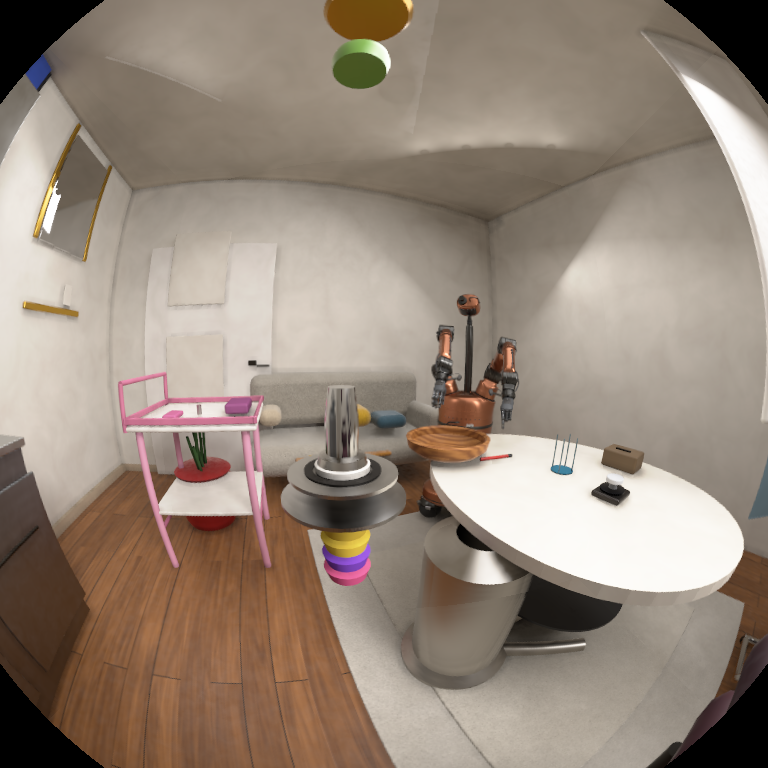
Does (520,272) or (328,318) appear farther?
(520,272)

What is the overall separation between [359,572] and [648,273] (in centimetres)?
269.6

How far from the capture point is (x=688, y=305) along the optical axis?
1.175 meters

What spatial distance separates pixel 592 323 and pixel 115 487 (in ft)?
15.172

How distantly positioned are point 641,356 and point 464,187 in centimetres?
238.7

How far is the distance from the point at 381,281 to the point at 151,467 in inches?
122.20

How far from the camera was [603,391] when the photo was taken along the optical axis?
2003 mm

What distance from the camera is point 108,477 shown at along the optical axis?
1.681 meters

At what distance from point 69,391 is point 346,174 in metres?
3.195

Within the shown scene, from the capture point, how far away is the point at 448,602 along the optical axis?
0.604 m

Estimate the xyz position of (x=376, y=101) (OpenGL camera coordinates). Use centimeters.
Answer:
(-5.3, 198.7, -131.2)

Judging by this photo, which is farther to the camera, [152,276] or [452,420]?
[152,276]

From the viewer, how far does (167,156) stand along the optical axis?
1437 mm

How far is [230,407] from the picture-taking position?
1305 mm

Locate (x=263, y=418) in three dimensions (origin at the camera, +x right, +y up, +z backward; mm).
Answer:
(-985, -282, -2187)

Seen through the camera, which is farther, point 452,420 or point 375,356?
point 375,356

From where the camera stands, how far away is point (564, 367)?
2.417m

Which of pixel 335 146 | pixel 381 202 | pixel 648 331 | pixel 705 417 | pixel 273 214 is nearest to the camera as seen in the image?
pixel 705 417

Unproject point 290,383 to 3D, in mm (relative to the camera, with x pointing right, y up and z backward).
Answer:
(-846, 5, -2497)

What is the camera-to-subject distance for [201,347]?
2204 millimetres

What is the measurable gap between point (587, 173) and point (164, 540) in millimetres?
4257

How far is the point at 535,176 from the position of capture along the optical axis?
6.607 ft

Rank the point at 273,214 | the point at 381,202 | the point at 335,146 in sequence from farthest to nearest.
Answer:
1. the point at 381,202
2. the point at 273,214
3. the point at 335,146
